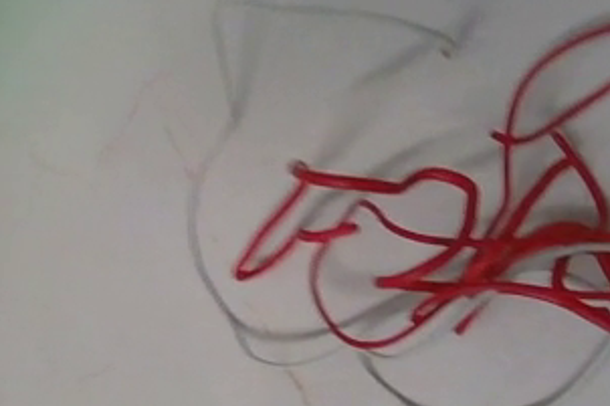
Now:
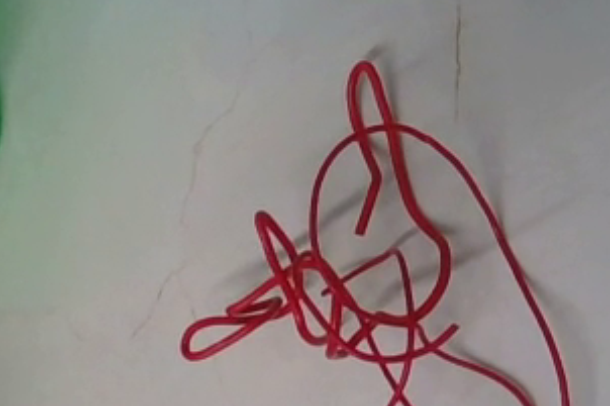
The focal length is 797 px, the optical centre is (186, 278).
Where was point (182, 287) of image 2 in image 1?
[155, 103]
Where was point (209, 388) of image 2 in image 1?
[183, 218]
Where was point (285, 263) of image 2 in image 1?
moved
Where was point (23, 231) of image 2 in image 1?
out of view
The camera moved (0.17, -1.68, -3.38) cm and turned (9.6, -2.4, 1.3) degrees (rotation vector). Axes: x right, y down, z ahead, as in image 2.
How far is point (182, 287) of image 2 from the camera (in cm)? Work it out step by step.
Same point in image 1: (155, 103)
Lens distortion: small
Without the rotation = (155, 103) rotated by (-9.6, 2.4, -1.3) degrees = (186, 240)
Shift in y = 240 - 287 = -47 px
Pixels from centre = 240 - 278 = -38 px
Depth = (focal length * move down - pixels from centre * move ahead) / shift = (797 * (-1.68) - (-38) * (-3.38)) / (-47) = (-1338.96 - 128.44) / (-47) = -1467.4 / (-47) = 31.2 cm
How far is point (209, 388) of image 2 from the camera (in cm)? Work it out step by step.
Same point in image 1: (183, 218)
Lens distortion: small
Without the rotation = (183, 218) rotated by (-9.6, 2.4, -1.3) degrees = (217, 352)
Shift in y = 352 - 388 = -36 px
Pixels from centre = 352 - 278 = 74 px
Depth = (focal length * move down - pixels from centre * move ahead) / shift = (797 * (-1.68) - 74 * (-3.38)) / (-36) = (-1338.96 - (-250.12)) / (-36) = -1088.84 / (-36) = 30.2 cm
